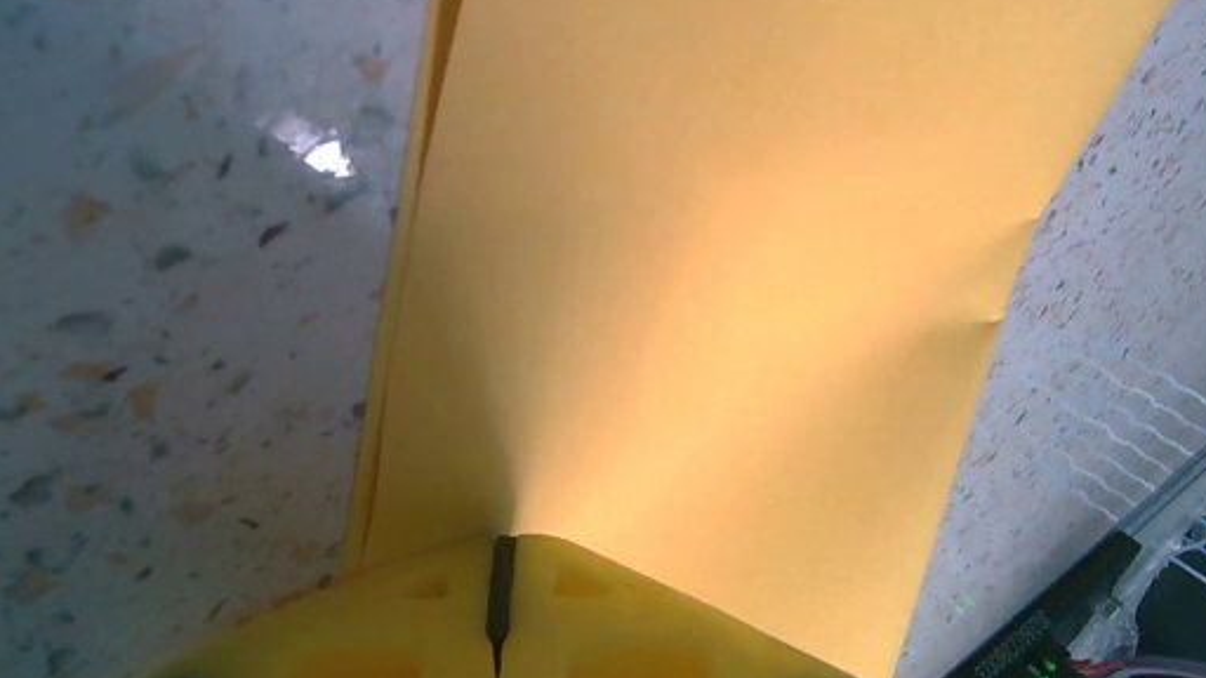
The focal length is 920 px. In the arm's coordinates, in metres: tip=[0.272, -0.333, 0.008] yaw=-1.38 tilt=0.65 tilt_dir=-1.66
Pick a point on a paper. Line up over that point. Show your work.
Paper: pixel (792, 107)
Going straight down, the gripper lands at: (490, 573)
Gap right in the image ≈ 0.032 m
Gap up in the image ≈ 0.044 m
Image right, in the arm's axes = (cos(yaw), sin(yaw)) = (cos(-1.38), sin(-1.38)) = (0.190, -0.982)
Image up, in the arm's axes = (-sin(yaw), cos(yaw)) = (0.982, 0.190)
Move = gap right × image right + gap up × image up = 0.032 × (0.190, -0.982) + 0.044 × (0.982, 0.190) = (0.049, -0.023) m
Target = tip + move = (0.272, -0.333) + (0.049, -0.023) = (0.321, -0.356) m
Distance to move = √(0.049² + (-0.023)²) = 0.054 m
Lined up to begin with (within 0.02 m)? 0.054 ≥ 0.02, so no
